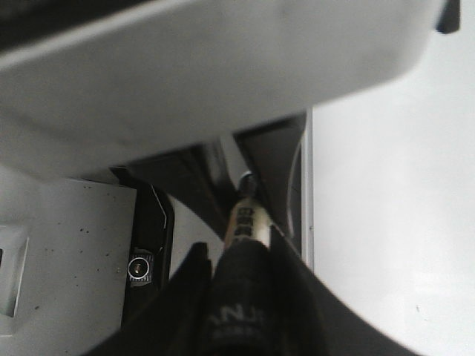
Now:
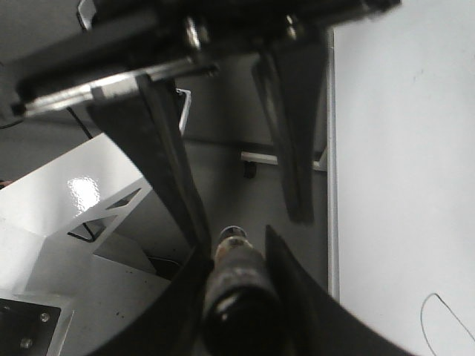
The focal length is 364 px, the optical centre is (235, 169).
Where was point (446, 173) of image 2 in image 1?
[447, 61]
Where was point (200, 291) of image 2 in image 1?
on the gripper
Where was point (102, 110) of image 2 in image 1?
moved
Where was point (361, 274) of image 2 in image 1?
[344, 178]
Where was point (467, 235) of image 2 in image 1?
[466, 134]
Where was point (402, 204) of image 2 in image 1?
[393, 100]
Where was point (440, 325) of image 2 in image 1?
[428, 230]
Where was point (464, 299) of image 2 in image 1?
[457, 203]
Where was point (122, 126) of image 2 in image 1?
moved
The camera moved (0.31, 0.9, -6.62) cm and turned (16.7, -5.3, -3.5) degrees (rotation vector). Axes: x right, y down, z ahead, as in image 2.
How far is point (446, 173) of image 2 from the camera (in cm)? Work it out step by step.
Match in image 1: (447, 61)
Lens distortion: small
With the camera's turn undone = (447, 61) rotated by (-16.7, 5.3, 3.5) degrees = (489, 181)
Parallax in x = 489 - 446 = 43 px
Pixels from centre = 489 - 235 = 254 px
Depth = (focal length · move right - pixels from centre · move ahead) / parallax = (364 · 0.31 - 254 · (-6.62)) / 43 = (112.84 - (-1681.48)) / 43 = 1794.32 / 43 = 41.7 cm
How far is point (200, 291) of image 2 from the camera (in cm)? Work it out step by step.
Match in image 1: it moves with the camera, so can't triangulate
Depth ≈ 8.4 cm
